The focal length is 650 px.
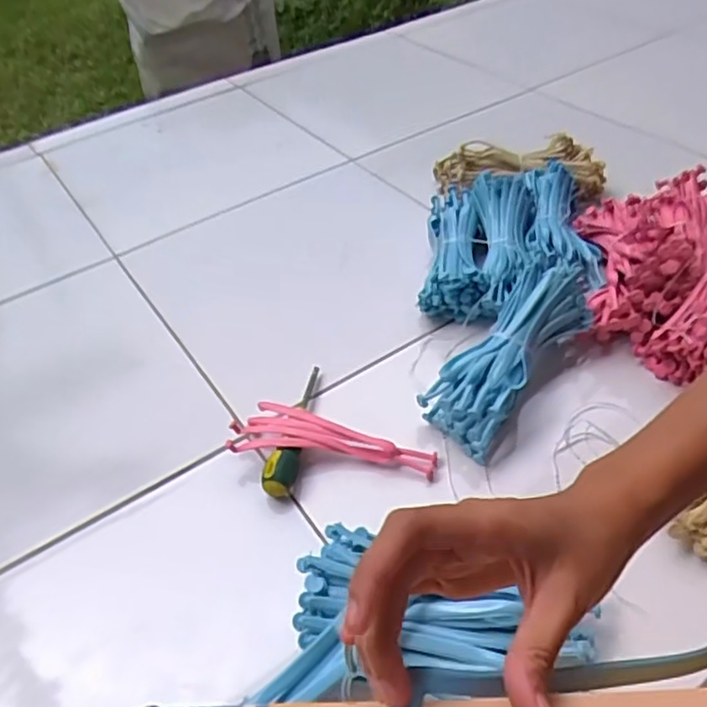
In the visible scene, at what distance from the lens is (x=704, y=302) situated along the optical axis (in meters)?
0.588

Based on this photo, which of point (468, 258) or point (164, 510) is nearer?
point (164, 510)

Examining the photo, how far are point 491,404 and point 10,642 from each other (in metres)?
0.464

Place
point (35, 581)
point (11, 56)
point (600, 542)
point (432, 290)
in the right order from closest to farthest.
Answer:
point (600, 542)
point (35, 581)
point (432, 290)
point (11, 56)

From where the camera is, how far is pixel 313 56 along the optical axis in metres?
1.272

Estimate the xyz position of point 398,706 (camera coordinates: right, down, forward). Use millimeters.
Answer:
(16, 124, 227)

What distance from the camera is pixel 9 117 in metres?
1.748

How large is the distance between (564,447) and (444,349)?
6.49 inches

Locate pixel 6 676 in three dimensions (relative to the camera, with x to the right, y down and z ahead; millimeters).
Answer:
(-295, 274, 549)

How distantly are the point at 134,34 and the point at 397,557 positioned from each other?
1.526 metres

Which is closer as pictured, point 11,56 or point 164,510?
point 164,510

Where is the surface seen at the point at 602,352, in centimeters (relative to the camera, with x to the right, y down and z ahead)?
(26.3, -0.1, 68.3)

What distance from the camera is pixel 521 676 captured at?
0.224m

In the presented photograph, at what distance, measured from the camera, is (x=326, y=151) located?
112.1cm

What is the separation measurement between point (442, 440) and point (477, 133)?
0.716 m

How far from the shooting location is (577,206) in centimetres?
86.1

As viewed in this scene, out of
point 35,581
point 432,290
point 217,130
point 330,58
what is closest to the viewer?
point 35,581

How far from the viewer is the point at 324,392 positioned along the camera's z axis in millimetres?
664

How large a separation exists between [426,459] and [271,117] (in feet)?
2.563

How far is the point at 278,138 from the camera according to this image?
3.597ft

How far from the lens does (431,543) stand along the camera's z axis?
23.7cm

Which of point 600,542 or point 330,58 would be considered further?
point 330,58

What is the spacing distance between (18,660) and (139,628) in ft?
0.327
